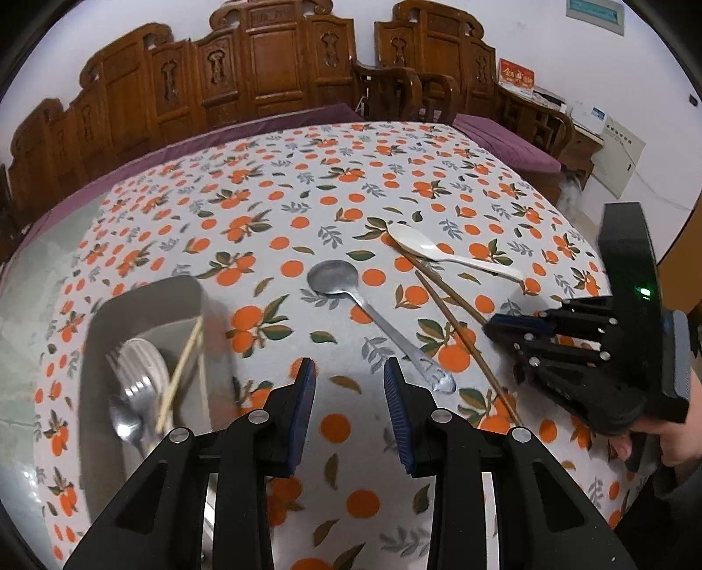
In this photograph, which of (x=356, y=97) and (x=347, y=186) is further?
(x=356, y=97)

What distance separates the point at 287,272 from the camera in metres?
0.25

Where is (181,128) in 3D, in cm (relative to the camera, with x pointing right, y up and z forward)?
(-72.8, 73.2, 82.1)

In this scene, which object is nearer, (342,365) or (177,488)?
(177,488)

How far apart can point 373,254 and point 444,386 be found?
0.14m

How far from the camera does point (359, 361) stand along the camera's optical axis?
20.0cm

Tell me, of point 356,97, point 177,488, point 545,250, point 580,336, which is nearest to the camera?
point 177,488

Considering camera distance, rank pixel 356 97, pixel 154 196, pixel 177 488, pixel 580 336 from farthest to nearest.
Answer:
pixel 356 97 > pixel 154 196 > pixel 580 336 > pixel 177 488

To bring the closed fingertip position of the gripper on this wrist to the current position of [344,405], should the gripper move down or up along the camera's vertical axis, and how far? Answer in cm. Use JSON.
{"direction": "down", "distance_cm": 4.1}

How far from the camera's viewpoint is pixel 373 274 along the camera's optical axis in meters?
0.25

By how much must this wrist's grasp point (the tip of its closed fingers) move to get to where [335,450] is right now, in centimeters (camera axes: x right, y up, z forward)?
(-1.0, -6.7, 3.0)

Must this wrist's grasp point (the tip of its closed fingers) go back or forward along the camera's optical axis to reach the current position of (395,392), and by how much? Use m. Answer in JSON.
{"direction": "back", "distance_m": 0.031}

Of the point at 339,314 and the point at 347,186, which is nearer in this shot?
the point at 339,314

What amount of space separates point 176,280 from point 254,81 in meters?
1.12

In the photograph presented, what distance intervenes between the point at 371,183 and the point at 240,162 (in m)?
0.24

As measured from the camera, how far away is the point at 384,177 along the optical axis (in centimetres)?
36.2

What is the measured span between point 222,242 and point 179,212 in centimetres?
12.2

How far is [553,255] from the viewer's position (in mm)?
283

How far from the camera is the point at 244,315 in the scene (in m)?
0.22

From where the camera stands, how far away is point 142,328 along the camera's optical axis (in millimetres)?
194

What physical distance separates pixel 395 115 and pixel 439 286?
708 millimetres

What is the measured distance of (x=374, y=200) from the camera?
0.33 meters

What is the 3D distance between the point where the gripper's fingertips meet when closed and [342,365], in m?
0.07

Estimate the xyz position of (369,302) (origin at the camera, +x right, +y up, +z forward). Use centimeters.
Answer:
(1.6, -0.4, 23.2)

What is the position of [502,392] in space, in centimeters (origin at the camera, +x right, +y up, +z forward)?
(12.2, -7.5, 18.2)

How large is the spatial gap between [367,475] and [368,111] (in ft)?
3.47

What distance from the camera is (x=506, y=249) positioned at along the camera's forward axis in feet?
0.92
